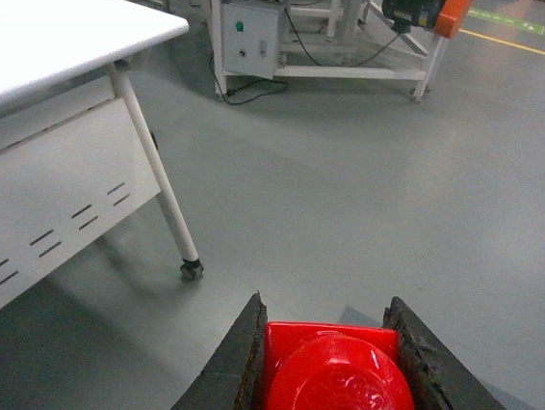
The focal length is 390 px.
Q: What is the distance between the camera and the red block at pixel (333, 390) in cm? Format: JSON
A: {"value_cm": 6.7}
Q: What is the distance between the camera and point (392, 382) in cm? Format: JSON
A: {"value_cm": 6.9}
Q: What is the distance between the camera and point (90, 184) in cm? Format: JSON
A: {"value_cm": 84.6}
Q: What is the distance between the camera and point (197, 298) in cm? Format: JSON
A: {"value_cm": 118.3}
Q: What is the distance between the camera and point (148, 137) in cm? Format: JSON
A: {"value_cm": 93.6}
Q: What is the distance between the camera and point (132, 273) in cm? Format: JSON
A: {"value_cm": 124.3}
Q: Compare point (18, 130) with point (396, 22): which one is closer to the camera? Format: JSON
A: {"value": "point (18, 130)"}
